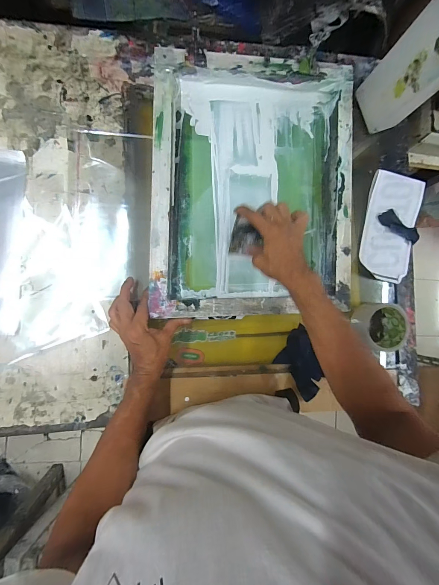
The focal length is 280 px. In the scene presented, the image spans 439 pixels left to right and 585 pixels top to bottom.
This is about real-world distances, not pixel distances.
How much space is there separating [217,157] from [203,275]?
0.222 metres

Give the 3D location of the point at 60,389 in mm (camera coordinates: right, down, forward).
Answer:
(-276, 168, 480)

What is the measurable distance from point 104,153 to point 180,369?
0.415m

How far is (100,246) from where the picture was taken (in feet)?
1.658

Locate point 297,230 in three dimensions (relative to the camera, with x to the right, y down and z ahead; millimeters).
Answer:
(126, -100, 449)

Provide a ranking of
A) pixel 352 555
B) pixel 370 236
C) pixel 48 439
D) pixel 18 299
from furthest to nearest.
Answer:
pixel 48 439
pixel 370 236
pixel 18 299
pixel 352 555

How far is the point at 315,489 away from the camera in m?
0.205

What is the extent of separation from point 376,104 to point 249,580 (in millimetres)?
690

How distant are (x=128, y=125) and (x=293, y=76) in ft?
1.025

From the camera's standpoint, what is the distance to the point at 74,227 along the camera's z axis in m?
0.490

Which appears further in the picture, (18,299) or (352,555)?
(18,299)

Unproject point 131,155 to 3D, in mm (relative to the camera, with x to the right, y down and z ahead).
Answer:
(-160, -249, 504)

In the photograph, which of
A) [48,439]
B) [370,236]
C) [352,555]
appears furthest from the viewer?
[48,439]

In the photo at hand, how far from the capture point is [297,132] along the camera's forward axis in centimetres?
53.7

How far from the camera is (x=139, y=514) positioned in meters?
0.222

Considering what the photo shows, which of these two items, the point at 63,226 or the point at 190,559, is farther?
the point at 63,226

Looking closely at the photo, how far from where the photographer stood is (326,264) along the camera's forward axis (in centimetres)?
53.6

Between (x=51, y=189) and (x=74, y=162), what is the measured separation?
0.062 meters

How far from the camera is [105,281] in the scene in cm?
51.1

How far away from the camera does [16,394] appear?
1.543ft

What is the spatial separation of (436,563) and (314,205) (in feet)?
1.665

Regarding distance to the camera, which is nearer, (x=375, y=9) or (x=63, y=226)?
(x=63, y=226)

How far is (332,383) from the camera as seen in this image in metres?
0.406
